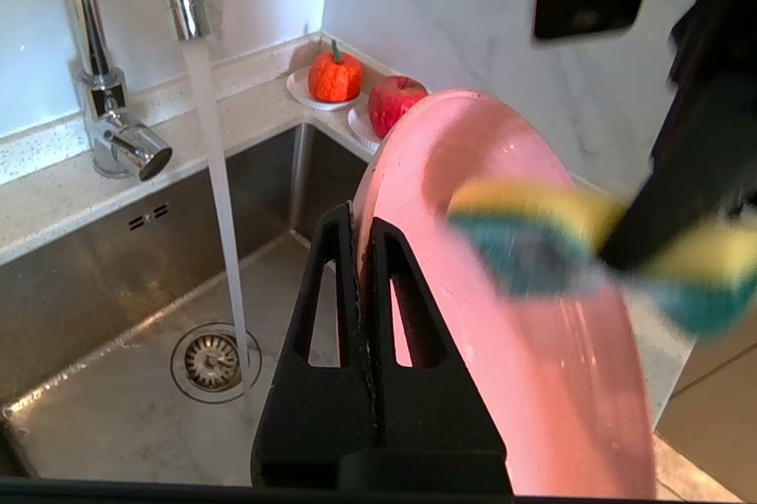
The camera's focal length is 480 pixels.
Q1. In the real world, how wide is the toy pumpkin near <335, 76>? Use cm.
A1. 7.6 cm

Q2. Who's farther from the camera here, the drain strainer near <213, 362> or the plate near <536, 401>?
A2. The drain strainer

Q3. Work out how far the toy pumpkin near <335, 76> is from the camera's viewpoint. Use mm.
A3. 645 mm

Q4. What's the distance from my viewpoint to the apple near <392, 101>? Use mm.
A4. 586 mm

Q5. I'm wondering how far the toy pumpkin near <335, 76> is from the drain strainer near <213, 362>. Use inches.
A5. 16.8 in

